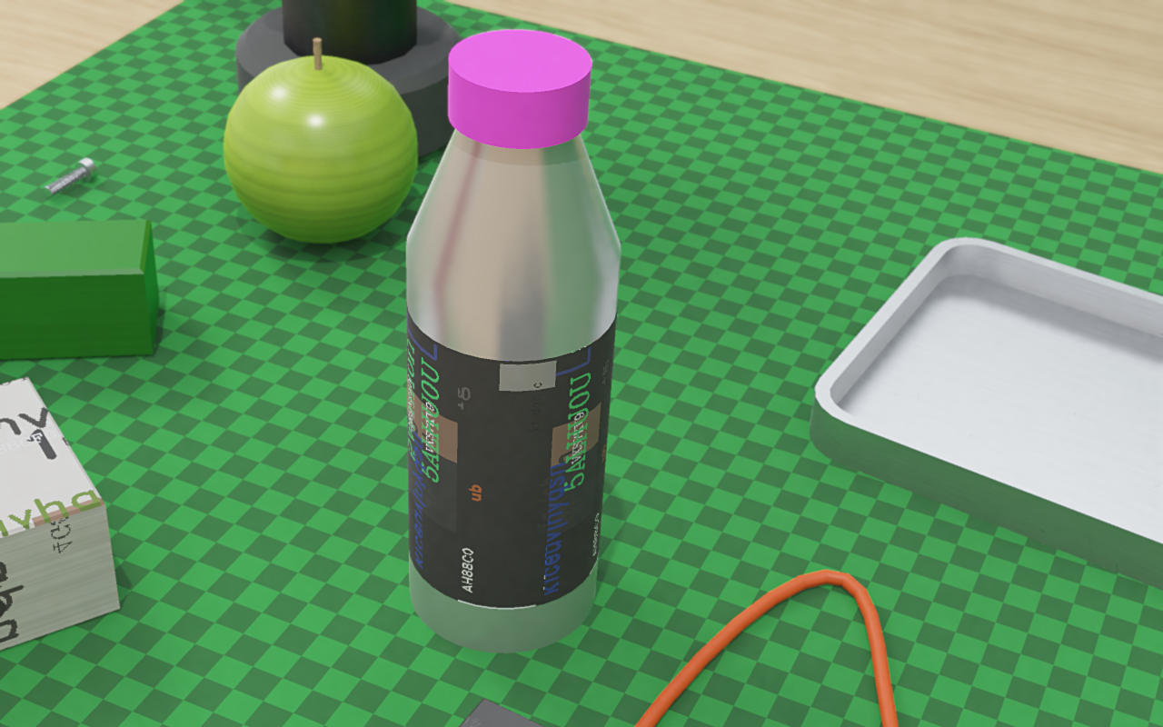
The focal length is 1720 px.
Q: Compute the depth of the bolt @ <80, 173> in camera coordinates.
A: 602mm
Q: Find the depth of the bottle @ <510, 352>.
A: 376mm
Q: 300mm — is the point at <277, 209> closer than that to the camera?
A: no
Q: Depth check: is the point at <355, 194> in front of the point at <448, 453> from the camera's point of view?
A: no
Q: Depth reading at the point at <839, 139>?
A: 663mm
